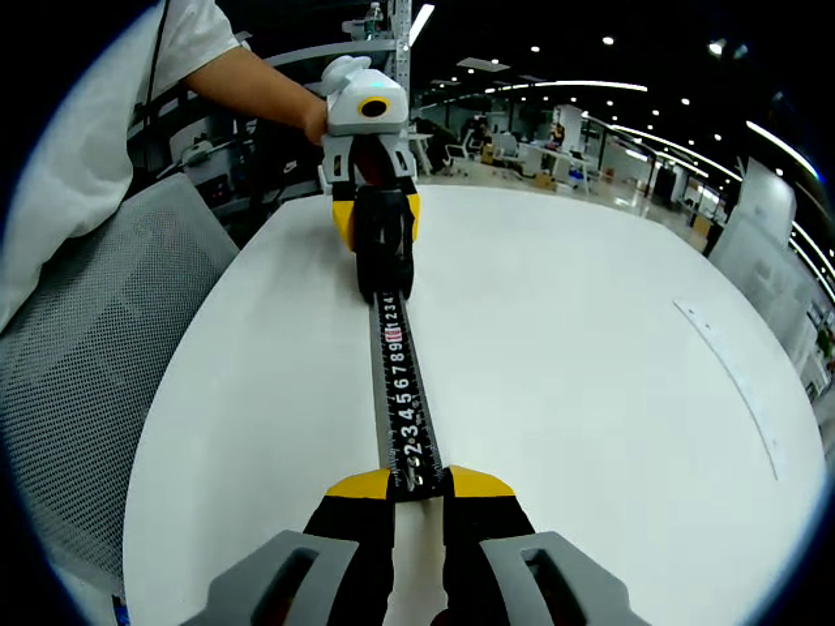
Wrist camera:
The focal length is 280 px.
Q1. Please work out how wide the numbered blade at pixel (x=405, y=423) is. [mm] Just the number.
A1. 27

